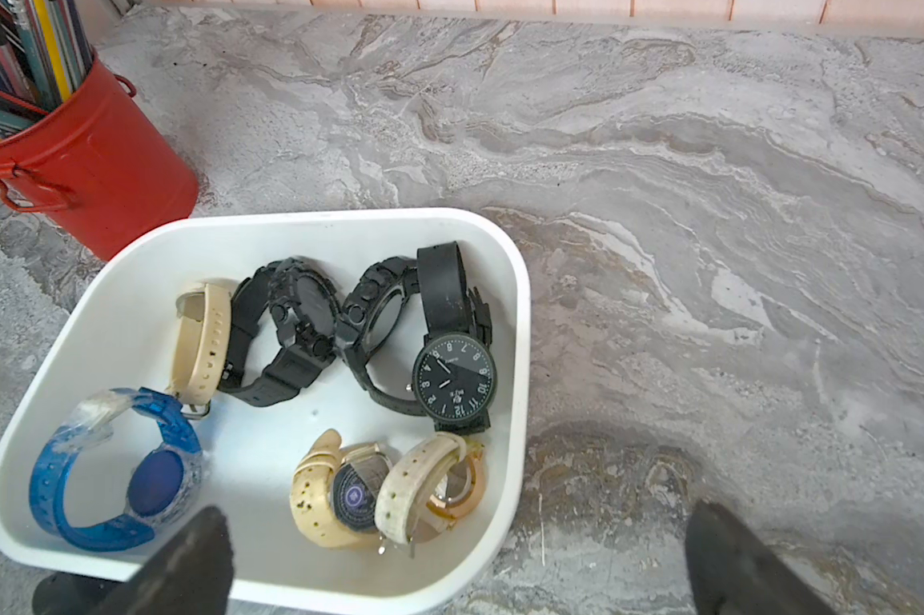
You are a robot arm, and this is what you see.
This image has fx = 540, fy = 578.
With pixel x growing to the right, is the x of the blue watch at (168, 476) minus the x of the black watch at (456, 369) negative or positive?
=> negative
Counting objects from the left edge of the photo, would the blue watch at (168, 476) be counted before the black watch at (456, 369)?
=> yes
